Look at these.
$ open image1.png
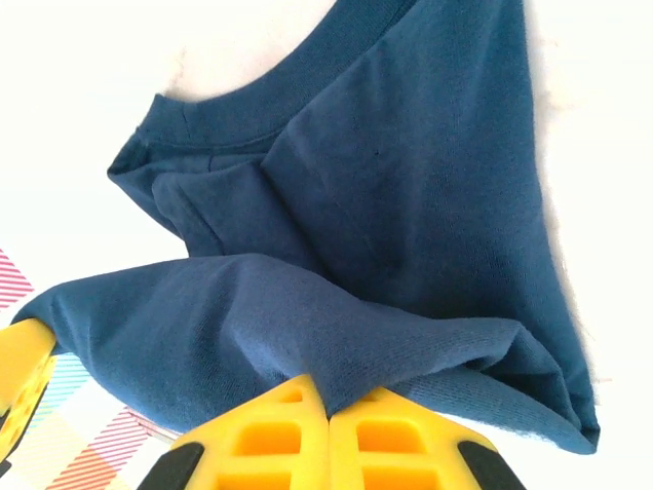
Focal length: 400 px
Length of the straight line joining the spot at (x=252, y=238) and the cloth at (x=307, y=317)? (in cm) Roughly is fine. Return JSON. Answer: {"result_cm": 11}
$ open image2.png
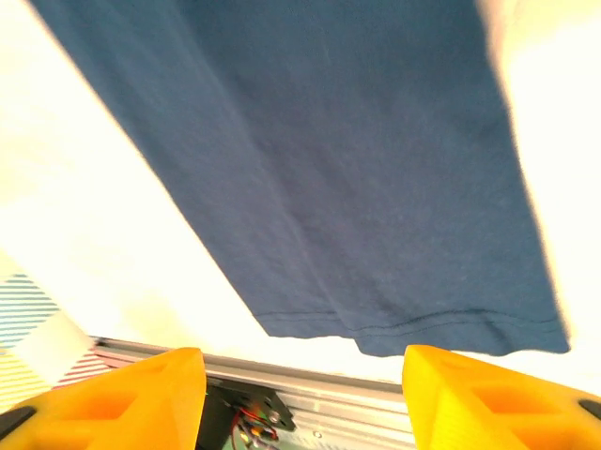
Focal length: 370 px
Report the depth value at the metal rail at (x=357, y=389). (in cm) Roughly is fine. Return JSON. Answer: {"result_cm": 31}
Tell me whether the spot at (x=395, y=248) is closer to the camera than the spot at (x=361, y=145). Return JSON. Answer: {"result": false}
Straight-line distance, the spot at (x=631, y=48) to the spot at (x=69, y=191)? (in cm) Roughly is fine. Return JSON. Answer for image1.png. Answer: {"result_cm": 37}
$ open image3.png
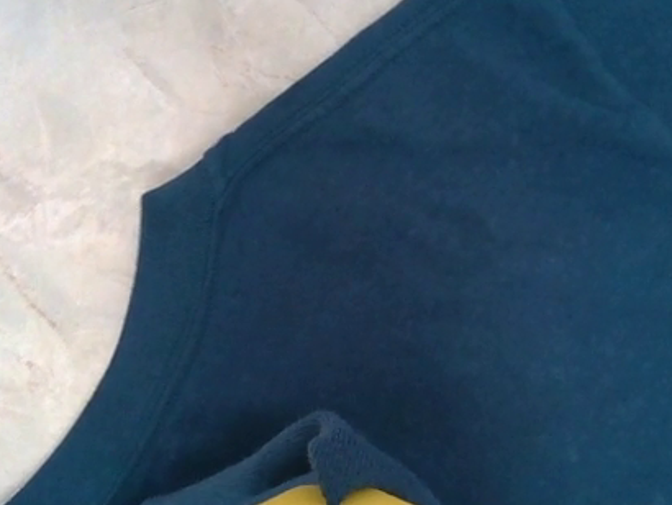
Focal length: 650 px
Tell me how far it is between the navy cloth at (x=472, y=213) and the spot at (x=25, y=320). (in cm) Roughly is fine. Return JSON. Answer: {"result_cm": 15}
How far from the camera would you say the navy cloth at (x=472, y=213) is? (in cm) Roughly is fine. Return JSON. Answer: {"result_cm": 21}
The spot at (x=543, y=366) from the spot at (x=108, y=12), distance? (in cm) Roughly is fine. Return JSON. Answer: {"result_cm": 18}
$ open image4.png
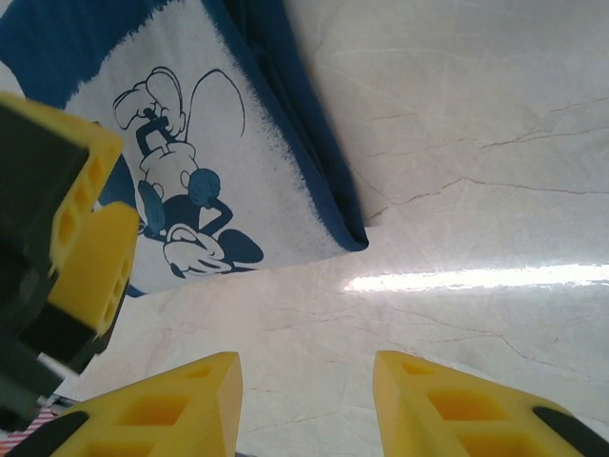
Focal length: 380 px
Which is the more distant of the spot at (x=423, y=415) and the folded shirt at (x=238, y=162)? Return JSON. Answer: {"result": "folded shirt at (x=238, y=162)"}
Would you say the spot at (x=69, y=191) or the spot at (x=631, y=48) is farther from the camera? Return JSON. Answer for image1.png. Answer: {"result": "spot at (x=69, y=191)"}
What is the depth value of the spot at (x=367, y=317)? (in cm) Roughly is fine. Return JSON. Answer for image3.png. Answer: {"result_cm": 21}
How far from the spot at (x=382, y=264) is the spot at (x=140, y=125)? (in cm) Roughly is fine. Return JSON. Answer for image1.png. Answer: {"result_cm": 15}
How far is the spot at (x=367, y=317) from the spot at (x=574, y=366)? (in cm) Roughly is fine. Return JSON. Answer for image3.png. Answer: {"result_cm": 7}
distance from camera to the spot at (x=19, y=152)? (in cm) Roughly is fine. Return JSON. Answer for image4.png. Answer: {"result_cm": 10}
